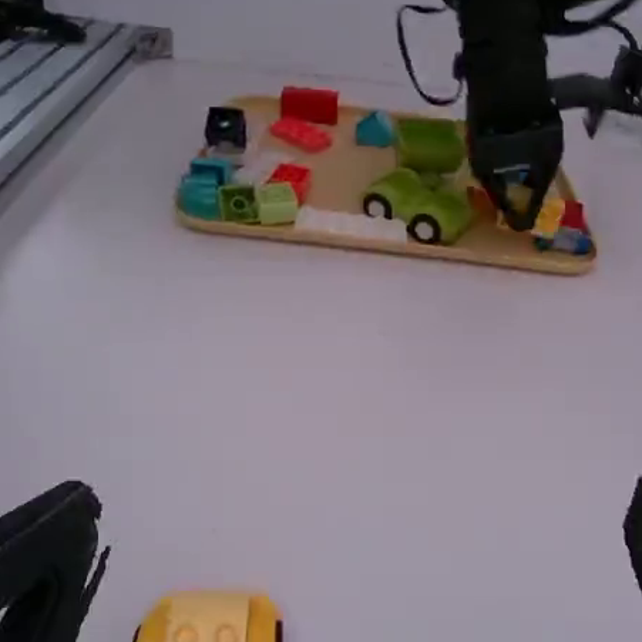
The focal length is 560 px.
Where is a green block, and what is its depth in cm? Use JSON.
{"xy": [427, 144], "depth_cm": 54.1}
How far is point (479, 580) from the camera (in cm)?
28.3
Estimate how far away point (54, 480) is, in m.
0.297
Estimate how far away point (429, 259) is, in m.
0.479
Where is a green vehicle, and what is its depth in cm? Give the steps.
Pixel: (434, 208)
Endpoints: (376, 182), (466, 228)
Apparent size = √((466 - 376)² + (228 - 182)²) = 101 px
Real size ≈ 9.0 cm
Depth = focal length × real size / apparent size = 560 × 9.0 / 101 = 49.9 cm
